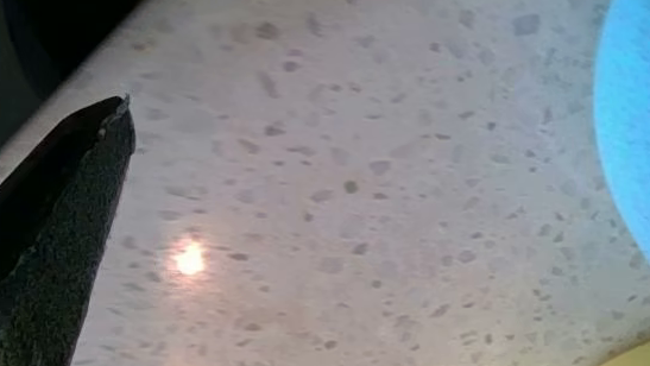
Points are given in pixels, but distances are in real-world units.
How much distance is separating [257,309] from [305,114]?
0.05 metres

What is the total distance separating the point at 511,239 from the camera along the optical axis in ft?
0.52

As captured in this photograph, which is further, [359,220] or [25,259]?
[359,220]

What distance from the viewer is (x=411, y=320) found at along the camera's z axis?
168 millimetres

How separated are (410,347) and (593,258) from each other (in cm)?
4.5

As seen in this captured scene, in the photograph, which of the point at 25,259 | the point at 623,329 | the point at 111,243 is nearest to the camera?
the point at 25,259

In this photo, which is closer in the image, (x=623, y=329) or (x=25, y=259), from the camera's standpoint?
(x=25, y=259)

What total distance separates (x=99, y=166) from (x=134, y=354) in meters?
0.07

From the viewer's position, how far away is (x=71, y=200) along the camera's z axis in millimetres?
94

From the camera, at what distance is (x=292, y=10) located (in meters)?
0.12

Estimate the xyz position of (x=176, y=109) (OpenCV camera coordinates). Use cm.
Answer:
(-2.4, -1.2, 12.8)

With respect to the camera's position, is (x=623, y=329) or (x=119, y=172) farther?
(x=623, y=329)

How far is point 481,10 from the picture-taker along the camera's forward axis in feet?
0.41

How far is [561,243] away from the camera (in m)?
0.16

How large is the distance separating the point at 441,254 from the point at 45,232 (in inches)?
3.56

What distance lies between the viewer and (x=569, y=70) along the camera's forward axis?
0.445 feet

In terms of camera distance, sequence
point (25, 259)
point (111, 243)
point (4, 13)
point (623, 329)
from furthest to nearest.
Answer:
point (623, 329), point (111, 243), point (4, 13), point (25, 259)

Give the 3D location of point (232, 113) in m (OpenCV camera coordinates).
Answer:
(-0.015, -0.012, 0.130)

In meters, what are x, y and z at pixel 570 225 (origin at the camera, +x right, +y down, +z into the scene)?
(0.052, 0.009, 0.159)

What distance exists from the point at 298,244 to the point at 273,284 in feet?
0.04

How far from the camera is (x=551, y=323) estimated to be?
0.18 m

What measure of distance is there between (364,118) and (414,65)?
13mm

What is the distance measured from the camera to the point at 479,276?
6.42 inches
